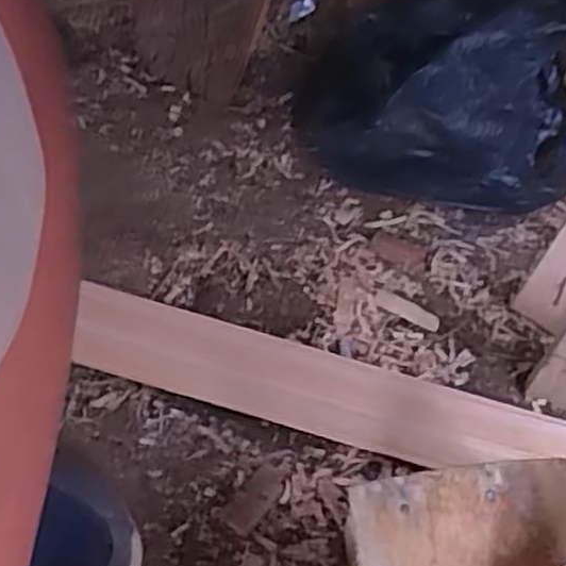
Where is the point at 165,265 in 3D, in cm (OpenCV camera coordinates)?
(-8.3, -1.2, 58.8)

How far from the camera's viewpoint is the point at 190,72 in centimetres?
66.7

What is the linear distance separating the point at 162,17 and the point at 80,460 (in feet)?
1.14

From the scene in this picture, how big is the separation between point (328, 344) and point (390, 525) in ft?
0.64

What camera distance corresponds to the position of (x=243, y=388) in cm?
53.3

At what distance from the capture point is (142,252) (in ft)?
1.93

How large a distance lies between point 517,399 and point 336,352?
0.12 metres

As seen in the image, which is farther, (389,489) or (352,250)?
(352,250)

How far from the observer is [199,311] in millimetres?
567

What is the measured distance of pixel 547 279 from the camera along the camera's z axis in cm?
55.0

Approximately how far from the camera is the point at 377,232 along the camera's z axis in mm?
602

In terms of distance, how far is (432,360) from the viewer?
1.827 ft

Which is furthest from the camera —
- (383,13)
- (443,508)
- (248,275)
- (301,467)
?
(383,13)

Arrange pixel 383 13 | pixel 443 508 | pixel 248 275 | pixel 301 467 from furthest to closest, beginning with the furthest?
pixel 383 13 > pixel 248 275 > pixel 301 467 > pixel 443 508

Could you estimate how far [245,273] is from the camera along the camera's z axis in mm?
584

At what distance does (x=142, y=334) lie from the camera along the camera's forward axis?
55.4 centimetres

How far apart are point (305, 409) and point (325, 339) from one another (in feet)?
0.20

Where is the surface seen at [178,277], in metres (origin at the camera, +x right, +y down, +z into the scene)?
(-0.074, -0.004, 0.585)

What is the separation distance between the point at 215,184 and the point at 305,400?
19.0 cm

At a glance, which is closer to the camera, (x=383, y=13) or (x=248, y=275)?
(x=248, y=275)

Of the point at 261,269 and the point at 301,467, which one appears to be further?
the point at 261,269

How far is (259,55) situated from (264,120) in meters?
0.07

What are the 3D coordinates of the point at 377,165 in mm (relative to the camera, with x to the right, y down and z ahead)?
(71, -88, 622)
